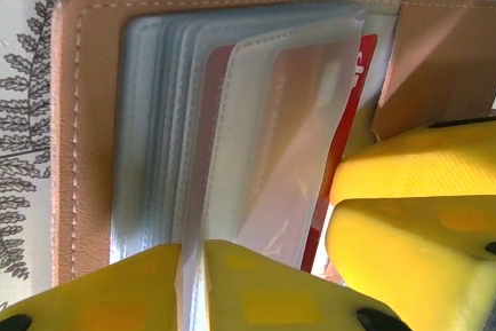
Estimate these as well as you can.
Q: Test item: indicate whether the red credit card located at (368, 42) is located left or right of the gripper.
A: Right.
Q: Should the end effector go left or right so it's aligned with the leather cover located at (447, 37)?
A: Right.
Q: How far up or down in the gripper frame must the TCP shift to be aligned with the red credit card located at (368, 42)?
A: Up 0.034 meters.
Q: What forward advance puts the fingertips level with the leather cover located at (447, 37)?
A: 0.070 meters.
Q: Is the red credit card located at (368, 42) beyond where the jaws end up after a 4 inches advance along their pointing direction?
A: No.
